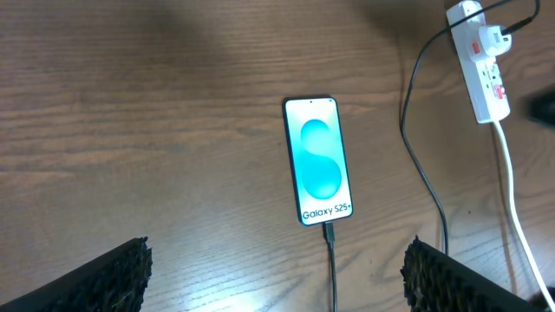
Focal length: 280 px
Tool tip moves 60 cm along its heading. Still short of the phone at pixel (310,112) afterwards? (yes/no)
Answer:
No.
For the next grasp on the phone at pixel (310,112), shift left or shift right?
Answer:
right
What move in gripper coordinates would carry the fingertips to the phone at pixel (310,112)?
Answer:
Right by 4.0 cm, down by 3.5 cm and forward by 27.7 cm.
